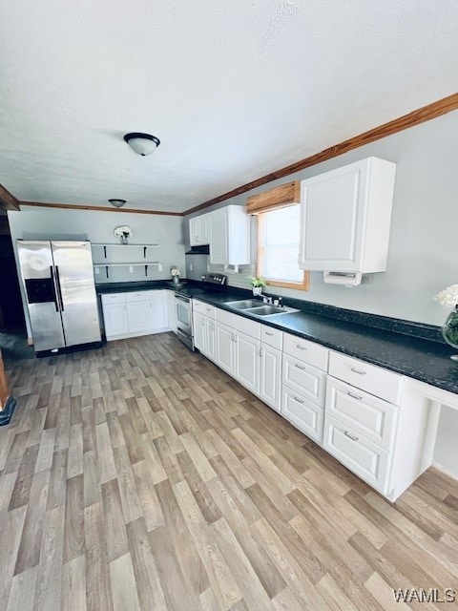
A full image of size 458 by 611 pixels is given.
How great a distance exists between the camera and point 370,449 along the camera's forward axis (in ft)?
5.20

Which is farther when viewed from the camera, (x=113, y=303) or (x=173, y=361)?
(x=113, y=303)

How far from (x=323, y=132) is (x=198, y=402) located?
105 inches

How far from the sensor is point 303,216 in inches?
86.8

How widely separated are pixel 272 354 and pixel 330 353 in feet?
2.14

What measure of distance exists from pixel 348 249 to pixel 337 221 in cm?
24

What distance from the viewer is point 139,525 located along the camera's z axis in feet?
4.80

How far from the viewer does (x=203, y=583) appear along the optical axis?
1199mm

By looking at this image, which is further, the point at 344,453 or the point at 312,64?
the point at 344,453

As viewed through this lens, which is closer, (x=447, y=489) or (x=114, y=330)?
(x=447, y=489)

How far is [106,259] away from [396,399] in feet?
16.2

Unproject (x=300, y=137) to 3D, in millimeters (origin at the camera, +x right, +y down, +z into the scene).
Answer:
(574, -1352, 2082)

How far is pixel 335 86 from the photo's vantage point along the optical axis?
1.43 meters

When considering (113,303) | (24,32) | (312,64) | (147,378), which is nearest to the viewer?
(24,32)

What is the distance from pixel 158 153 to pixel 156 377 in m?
2.48

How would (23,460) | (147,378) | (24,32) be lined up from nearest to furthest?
(24,32) < (23,460) < (147,378)

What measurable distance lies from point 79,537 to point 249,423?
1396mm

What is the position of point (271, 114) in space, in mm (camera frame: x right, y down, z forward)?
(283, -1273, 1716)

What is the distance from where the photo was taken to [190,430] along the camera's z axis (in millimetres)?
2279

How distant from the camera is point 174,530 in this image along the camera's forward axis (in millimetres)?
1438

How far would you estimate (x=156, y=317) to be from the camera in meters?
4.96

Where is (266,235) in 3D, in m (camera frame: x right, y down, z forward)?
(0.48, -0.90, 3.29)

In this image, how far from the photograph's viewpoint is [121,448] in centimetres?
207
